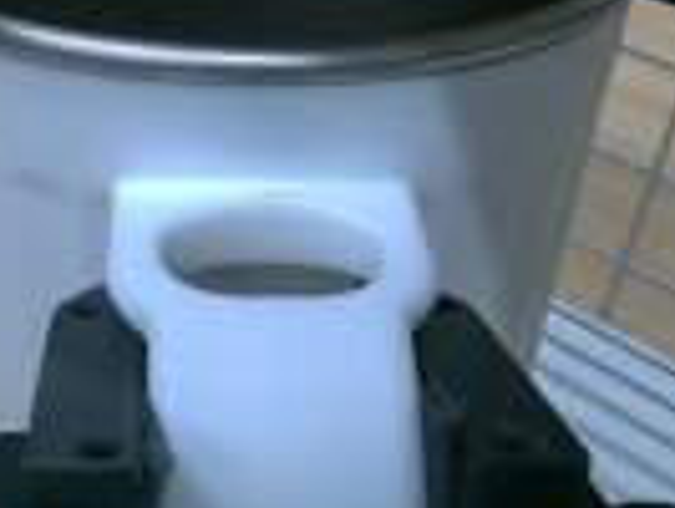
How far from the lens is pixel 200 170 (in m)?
0.091

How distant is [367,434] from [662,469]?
0.195m

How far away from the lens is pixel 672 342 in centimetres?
30.6

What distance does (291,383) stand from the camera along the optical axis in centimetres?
7.7

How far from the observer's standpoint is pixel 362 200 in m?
0.092

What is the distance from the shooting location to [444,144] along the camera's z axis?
0.094 metres

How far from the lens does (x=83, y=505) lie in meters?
0.068

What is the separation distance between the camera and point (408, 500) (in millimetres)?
75

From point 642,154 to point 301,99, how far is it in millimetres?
301

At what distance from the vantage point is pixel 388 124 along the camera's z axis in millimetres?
91

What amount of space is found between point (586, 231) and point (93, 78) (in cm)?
26.8

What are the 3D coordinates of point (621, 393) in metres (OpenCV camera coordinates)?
(0.065, 0.033, 0.271)

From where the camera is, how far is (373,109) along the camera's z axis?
90 millimetres

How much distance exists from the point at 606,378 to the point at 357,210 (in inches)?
7.72

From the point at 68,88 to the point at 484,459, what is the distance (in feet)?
0.144

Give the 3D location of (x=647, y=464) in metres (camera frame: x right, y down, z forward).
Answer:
(0.067, 0.047, 0.256)

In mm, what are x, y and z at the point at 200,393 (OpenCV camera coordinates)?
(-10, 10, 76)
